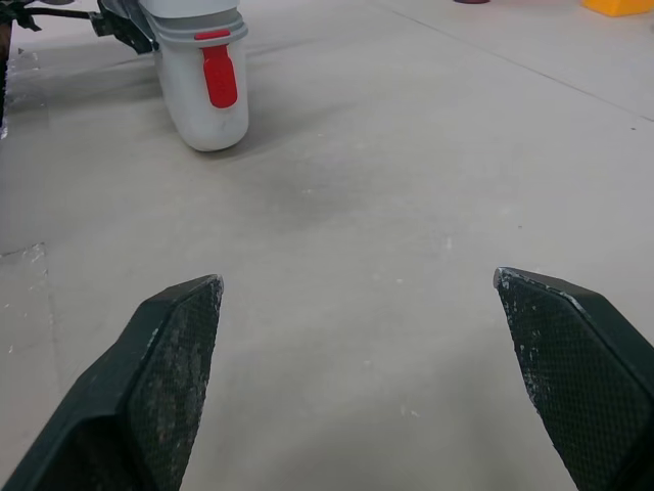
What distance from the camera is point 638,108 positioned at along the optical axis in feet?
0.83

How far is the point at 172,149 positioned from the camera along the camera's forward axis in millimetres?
244

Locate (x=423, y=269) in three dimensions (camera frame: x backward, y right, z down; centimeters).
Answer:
(-16.3, 4.0, 1.0)

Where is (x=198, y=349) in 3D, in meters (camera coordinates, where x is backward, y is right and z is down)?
(-0.082, -0.026, 0.021)

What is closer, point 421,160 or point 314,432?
point 314,432

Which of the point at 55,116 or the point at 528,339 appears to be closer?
the point at 528,339

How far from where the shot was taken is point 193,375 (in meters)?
0.08

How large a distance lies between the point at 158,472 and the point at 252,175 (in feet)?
0.58

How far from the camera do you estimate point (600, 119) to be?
246 mm

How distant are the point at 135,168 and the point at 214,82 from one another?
70 mm

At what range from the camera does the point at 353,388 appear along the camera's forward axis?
0.412 feet

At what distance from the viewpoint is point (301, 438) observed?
0.11 meters

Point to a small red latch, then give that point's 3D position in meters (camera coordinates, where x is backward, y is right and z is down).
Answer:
(220, 77), at (-0.206, -0.055, -0.087)

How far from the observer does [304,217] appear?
0.19 meters

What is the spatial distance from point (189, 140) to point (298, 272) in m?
0.12

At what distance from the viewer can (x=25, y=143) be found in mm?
259

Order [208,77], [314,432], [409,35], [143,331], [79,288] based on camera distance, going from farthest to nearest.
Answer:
[409,35]
[208,77]
[79,288]
[314,432]
[143,331]

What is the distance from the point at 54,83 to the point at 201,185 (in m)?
0.22
